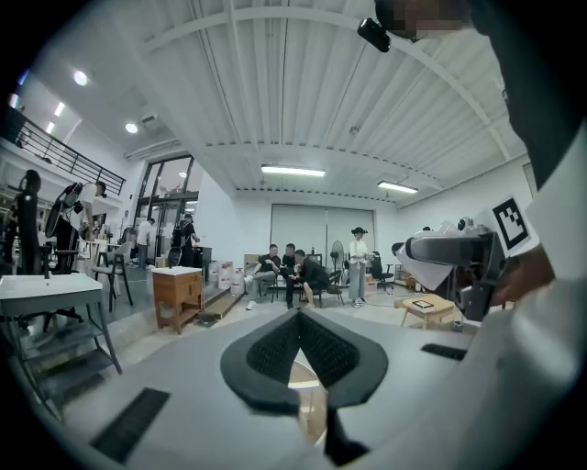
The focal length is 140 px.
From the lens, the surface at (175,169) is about 418 centimetres away.
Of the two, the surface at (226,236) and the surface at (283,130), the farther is the surface at (226,236).
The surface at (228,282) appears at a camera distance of 279 centimetres.
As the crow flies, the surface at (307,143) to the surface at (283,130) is 47 centimetres.
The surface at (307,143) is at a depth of 208 centimetres.
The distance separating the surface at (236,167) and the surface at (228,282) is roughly 253 centimetres.
